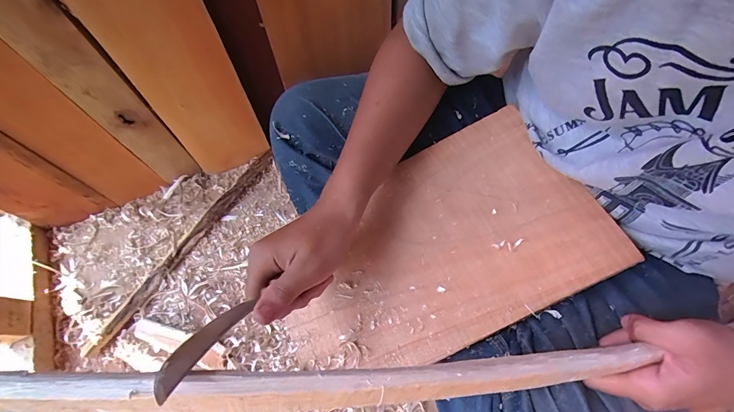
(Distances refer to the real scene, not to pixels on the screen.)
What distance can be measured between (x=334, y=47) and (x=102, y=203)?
43.5cm

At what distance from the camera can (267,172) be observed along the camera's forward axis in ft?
1.971

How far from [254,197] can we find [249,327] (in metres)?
0.206

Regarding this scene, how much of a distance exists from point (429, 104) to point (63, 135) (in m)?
0.436

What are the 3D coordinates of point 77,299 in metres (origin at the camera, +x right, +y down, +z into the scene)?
(-0.432, 0.140, 0.527)

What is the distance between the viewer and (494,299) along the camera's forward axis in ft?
1.066

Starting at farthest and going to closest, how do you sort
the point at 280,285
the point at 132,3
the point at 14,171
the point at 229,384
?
the point at 14,171, the point at 132,3, the point at 280,285, the point at 229,384

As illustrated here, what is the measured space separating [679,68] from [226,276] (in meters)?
0.551

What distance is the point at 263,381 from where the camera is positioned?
0.192 meters

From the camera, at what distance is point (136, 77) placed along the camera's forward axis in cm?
40.3

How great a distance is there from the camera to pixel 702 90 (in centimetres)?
20.7

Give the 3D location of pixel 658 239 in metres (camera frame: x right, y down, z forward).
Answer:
(0.264, 0.031, 0.321)

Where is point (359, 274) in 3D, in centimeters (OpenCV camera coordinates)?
(-0.8, 7.1, 36.5)

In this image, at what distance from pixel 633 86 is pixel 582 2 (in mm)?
63

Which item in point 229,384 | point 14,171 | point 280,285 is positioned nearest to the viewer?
point 229,384

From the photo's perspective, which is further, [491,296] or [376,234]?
[376,234]

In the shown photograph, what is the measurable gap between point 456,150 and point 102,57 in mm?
388

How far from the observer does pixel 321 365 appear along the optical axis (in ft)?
1.104

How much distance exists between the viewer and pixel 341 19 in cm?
46.0

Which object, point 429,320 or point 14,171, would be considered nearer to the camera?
point 429,320

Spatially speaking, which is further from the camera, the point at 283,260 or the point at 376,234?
the point at 376,234

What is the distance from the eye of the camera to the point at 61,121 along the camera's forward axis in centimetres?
41.1

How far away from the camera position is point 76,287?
21.08 inches
